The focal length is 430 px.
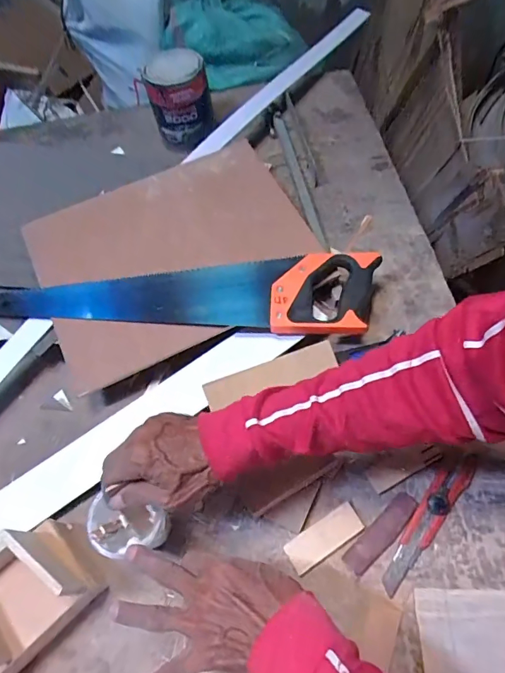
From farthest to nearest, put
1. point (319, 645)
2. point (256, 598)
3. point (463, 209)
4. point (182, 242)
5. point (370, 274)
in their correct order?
point (463, 209) > point (182, 242) > point (370, 274) > point (256, 598) > point (319, 645)

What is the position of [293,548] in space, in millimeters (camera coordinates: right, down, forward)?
(44, 229, 466)

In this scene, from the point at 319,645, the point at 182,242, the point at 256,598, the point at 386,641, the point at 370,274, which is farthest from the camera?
the point at 182,242

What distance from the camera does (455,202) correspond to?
733 millimetres

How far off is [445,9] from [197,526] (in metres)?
0.812

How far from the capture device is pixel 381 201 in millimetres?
687

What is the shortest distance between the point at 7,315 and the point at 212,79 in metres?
0.653

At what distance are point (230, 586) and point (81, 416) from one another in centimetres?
32.8

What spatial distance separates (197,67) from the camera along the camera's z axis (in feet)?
2.236

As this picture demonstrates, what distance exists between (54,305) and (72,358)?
8.5 cm

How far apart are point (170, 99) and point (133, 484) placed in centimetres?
60.5

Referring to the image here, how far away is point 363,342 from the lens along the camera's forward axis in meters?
0.583

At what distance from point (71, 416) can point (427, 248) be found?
55.4 centimetres

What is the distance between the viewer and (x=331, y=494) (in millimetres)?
492

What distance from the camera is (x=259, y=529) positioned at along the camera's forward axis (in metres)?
0.483

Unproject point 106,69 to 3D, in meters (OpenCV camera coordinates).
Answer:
(-0.368, -0.675, 1.093)

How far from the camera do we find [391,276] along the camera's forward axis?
0.623 metres

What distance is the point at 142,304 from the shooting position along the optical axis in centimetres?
56.7

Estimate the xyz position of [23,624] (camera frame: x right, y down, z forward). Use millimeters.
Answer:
(-225, 282, 424)

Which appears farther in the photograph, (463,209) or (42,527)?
(463,209)

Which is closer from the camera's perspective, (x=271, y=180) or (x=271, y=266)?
(x=271, y=266)

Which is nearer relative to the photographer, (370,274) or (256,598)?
(256,598)

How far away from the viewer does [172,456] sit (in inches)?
13.91
